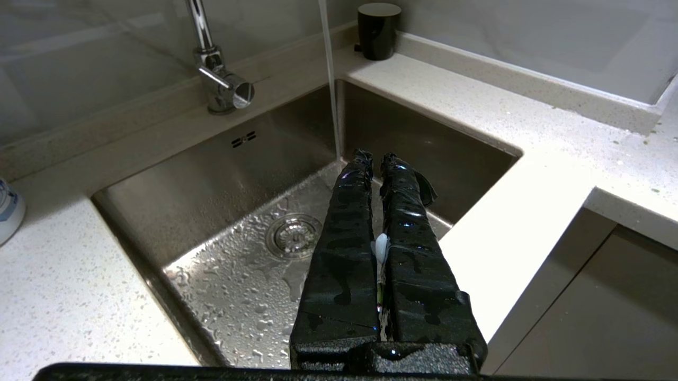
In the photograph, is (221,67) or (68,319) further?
(221,67)

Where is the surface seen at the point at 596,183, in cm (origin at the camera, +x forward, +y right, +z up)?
(46.7, 35.0, 1.8)

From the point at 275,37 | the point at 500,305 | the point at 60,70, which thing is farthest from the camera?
the point at 275,37

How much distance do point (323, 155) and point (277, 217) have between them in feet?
0.606

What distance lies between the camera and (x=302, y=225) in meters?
0.706

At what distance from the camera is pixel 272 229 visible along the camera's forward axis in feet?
2.278

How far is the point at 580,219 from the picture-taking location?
0.512 metres

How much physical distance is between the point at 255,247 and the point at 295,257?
8.2cm

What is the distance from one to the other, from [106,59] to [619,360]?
981 millimetres

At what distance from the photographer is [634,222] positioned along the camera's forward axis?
455 millimetres

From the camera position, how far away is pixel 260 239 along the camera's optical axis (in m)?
0.676

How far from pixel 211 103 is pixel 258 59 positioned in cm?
16.1

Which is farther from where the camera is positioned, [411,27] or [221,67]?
[411,27]

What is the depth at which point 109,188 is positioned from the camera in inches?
19.25

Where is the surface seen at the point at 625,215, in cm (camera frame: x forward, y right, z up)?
(45.8, 38.1, -2.4)

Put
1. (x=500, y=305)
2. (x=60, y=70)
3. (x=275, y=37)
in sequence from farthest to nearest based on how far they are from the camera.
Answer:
(x=275, y=37) > (x=60, y=70) > (x=500, y=305)

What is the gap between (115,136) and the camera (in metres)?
0.551

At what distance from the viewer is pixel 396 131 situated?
689 millimetres

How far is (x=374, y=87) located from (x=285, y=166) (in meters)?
0.243

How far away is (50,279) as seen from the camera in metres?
0.375

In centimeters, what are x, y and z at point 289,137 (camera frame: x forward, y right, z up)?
(69.9, -10.2, 11.9)

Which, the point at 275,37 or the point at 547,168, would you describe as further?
the point at 275,37

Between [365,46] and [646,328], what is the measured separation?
710 millimetres
